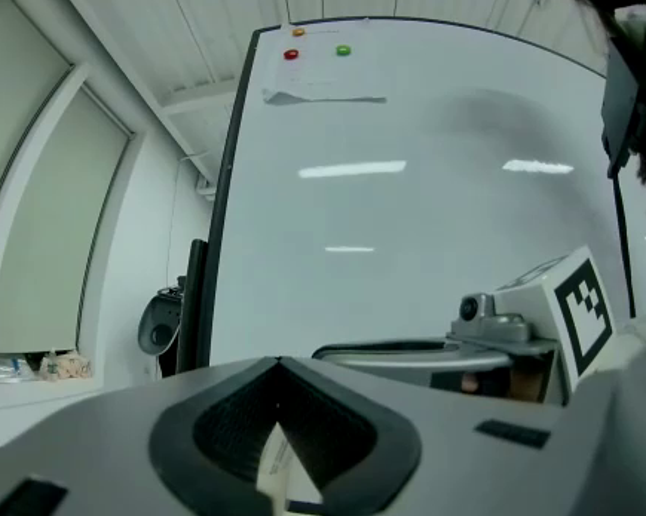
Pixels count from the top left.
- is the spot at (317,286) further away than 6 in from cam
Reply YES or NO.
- YES.
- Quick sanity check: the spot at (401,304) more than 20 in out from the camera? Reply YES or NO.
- NO.
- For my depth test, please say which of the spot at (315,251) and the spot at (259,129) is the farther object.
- The spot at (259,129).
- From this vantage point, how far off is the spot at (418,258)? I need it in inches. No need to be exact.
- 9 in.
